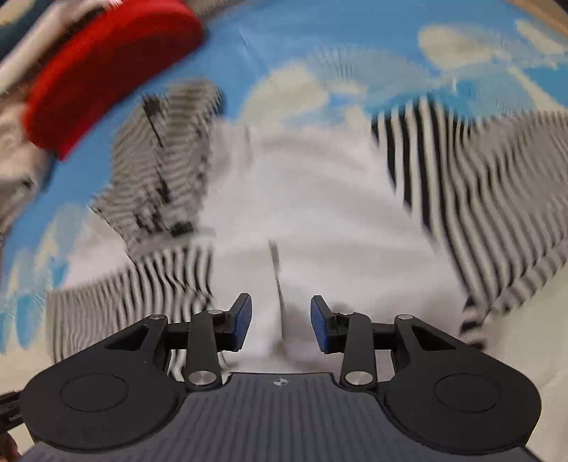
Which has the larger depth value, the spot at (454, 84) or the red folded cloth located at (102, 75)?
the red folded cloth located at (102, 75)
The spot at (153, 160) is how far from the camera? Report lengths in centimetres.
~33 centimetres
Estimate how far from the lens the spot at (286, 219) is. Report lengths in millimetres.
~230 millimetres
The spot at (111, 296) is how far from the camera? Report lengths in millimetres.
~274 millimetres
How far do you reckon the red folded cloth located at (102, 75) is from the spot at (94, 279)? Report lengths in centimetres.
~53 centimetres
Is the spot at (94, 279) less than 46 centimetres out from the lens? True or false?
true
